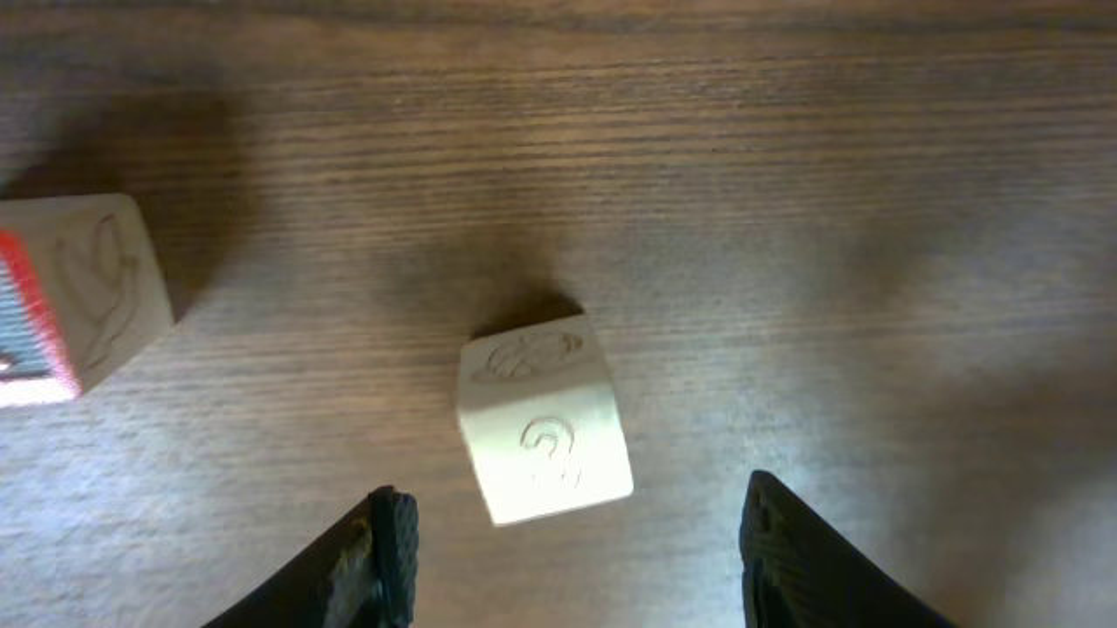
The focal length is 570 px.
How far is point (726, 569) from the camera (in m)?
0.169
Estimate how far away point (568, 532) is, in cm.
15.8
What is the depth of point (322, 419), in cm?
13.7
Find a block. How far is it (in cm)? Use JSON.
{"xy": [536, 402], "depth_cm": 10.5}
